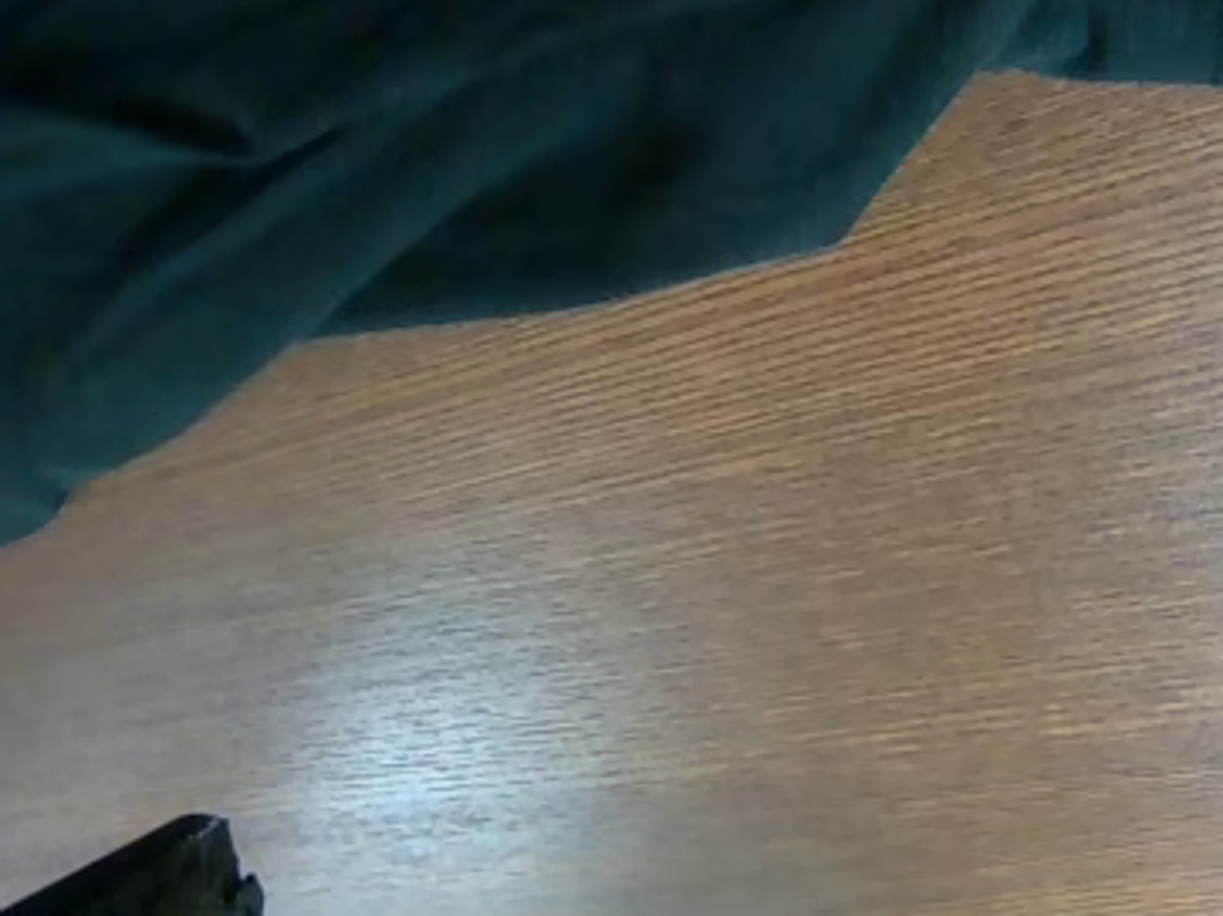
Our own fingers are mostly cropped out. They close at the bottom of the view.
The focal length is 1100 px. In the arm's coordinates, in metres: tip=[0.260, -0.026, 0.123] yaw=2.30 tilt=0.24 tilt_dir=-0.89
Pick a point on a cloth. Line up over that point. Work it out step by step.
Cloth: pixel (130, 126)
Going straight down, the gripper lands at: (919, 384)
Gap right in the picture: about -0.155 m
Gap up in the picture: about 0.046 m
Picture right, in the arm's axes = (cos(yaw), sin(yaw)) = (cos(2.30), sin(2.30)) = (-0.666, 0.746)
Picture up, in the arm's axes = (-sin(yaw), cos(yaw)) = (-0.746, -0.666)
Move = gap right * picture right + gap up * picture up = -0.155 * (-0.666, 0.746) + 0.046 * (-0.746, -0.666) = (0.069, -0.146) m
Goal = tip + move = (0.260, -0.026) + (0.069, -0.146) = (0.329, -0.172) m
Length of the move = sqrt(0.069^2 + (-0.146)^2) = 0.161 m
Lined up before the move (within 0.02 m)? 0.161 >= 0.02, so no
